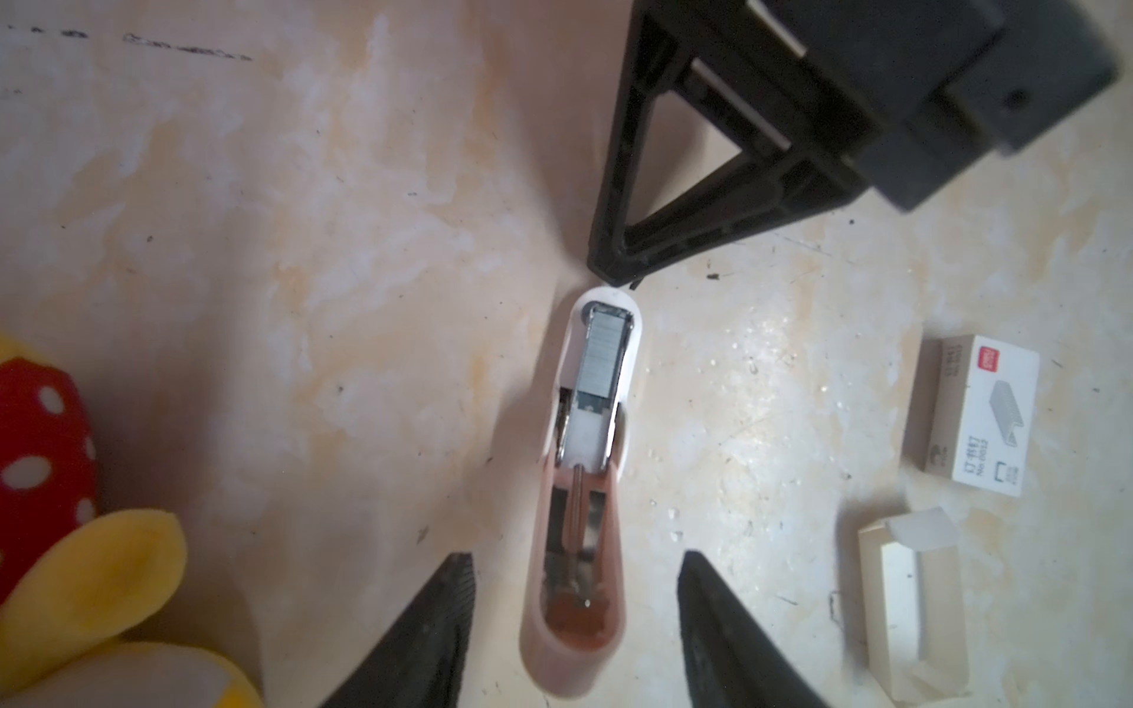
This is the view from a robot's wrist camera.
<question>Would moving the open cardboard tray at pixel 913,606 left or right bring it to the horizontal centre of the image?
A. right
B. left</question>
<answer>B.</answer>
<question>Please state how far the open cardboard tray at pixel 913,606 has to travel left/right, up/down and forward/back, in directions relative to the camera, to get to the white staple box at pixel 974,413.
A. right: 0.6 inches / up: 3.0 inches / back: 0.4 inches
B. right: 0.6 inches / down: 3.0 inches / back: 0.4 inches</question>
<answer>A.</answer>
